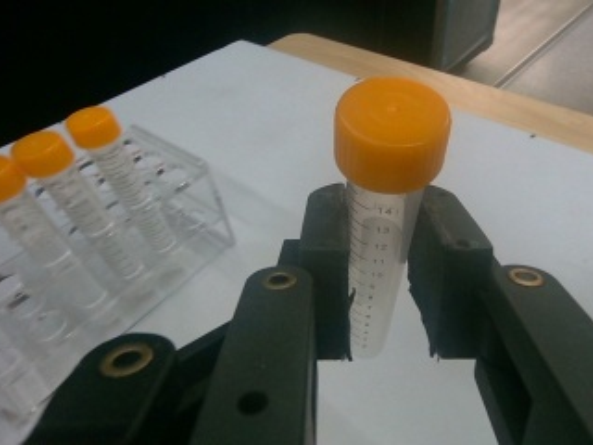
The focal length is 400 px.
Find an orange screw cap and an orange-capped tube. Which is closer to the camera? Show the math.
Orange screw cap: at (43, 154), depth ≈ 16.8 cm
Orange-capped tube: at (391, 117), depth ≈ 6.1 cm
Comparison: 6.1 < 16.8
Answer: orange-capped tube
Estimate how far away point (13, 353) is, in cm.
19.4
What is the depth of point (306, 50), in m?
0.557
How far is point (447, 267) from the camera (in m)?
0.074
